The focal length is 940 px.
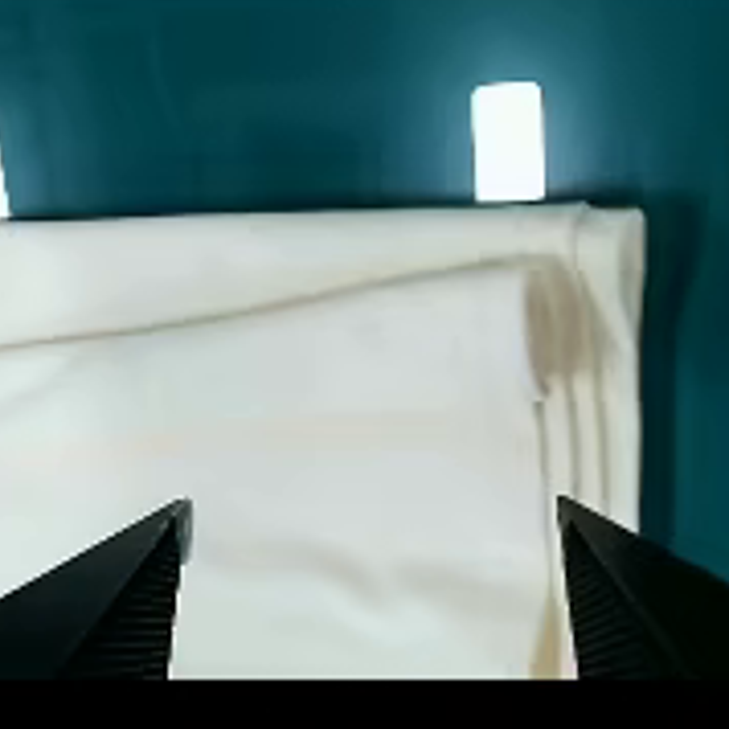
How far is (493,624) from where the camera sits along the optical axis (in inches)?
10.96

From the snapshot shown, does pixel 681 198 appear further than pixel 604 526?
Yes

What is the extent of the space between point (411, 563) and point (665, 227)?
4.84 inches

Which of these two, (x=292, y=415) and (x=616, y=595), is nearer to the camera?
(x=616, y=595)

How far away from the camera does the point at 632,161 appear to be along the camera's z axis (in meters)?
0.230

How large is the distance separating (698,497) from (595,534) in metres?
0.101

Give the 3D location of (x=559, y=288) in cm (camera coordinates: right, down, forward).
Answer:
(4.9, -1.9, 24.1)

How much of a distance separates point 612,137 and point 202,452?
0.530 ft

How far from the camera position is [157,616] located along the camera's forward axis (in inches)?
5.86

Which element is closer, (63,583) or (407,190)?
(63,583)

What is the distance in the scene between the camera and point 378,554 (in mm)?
290

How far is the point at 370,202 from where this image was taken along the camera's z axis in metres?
0.266

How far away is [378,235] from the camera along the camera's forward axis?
25.9 cm

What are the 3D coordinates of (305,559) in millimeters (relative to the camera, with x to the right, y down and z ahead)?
(-19, 63, 303)

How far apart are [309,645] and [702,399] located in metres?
0.153

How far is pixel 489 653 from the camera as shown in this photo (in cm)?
28.1

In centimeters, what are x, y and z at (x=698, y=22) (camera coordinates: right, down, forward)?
(7.4, -7.6, 21.6)

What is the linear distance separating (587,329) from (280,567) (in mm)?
132

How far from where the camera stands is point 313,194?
0.900 feet

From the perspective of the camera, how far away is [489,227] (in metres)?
0.245

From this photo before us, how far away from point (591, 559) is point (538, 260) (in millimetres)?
105
